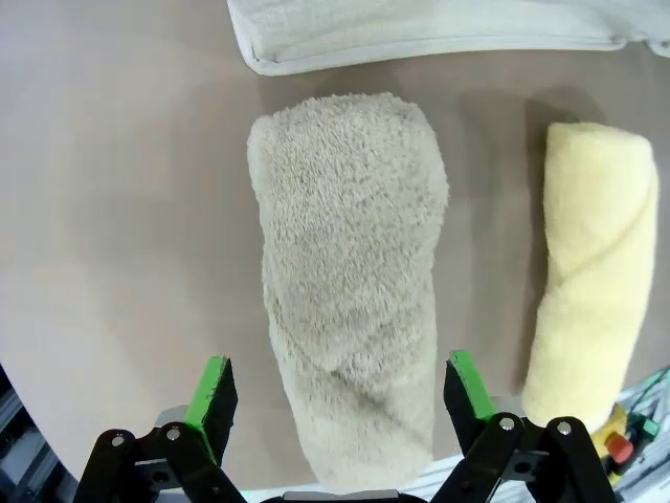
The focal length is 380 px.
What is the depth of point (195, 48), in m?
0.193
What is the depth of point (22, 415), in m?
1.010
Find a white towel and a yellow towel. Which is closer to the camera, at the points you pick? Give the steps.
White towel: at (348, 168), depth ≈ 14.4 cm
Yellow towel: at (601, 178), depth ≈ 16.8 cm
Comparison: 14.4 < 16.8
Closer to the camera: white towel
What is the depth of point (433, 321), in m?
0.180
